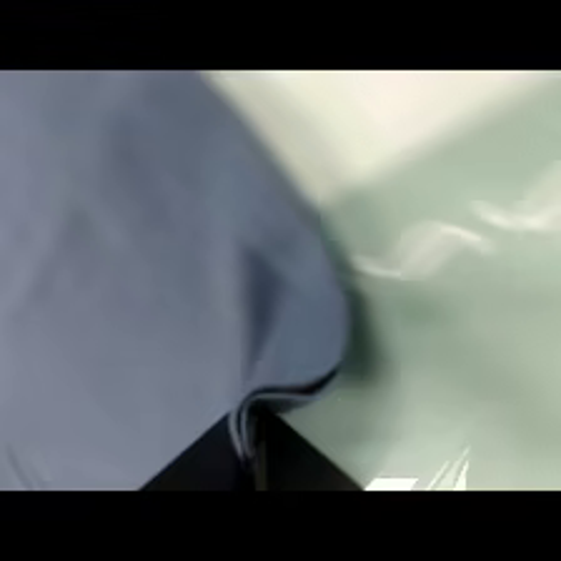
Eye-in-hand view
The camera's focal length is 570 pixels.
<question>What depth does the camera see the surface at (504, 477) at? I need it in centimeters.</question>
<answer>16.2 centimetres</answer>
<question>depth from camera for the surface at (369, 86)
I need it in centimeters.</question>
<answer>13.6 centimetres</answer>
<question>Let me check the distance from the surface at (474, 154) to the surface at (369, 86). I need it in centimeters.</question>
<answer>2.9 centimetres</answer>
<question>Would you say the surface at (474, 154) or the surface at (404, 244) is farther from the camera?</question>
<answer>The surface at (404, 244)</answer>
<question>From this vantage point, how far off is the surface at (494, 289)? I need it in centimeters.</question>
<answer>14.1 centimetres</answer>
